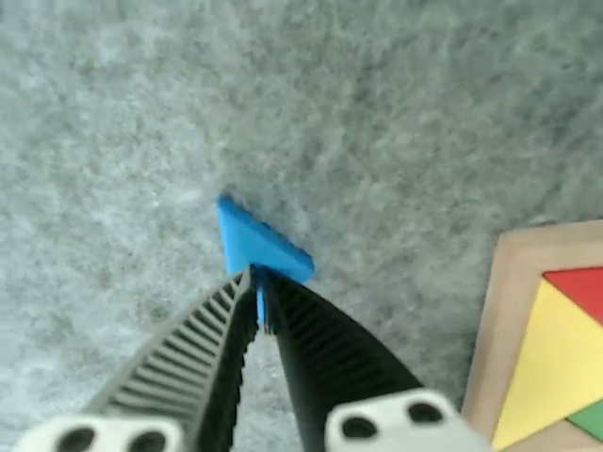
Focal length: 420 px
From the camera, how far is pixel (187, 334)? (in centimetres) 9.5 centimetres
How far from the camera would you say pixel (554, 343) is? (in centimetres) 13.1 centimetres
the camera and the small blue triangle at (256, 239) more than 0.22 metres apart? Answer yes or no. no
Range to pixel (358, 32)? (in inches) 3.4 inches
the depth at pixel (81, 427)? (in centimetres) 7.1 centimetres
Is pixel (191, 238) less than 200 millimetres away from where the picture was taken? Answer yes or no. yes
